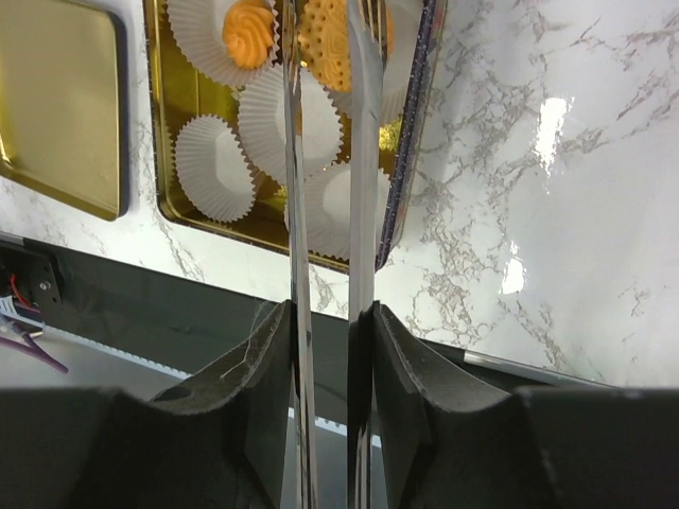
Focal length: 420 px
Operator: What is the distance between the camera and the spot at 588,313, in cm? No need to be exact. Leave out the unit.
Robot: 27
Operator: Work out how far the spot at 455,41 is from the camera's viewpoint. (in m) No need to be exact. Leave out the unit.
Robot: 0.24
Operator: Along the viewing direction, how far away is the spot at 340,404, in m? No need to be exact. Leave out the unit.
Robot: 0.38
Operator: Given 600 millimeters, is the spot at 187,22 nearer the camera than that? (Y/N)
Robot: Y
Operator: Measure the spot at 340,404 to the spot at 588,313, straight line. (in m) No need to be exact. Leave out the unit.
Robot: 0.22
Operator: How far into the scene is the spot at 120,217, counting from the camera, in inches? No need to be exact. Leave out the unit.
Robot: 16
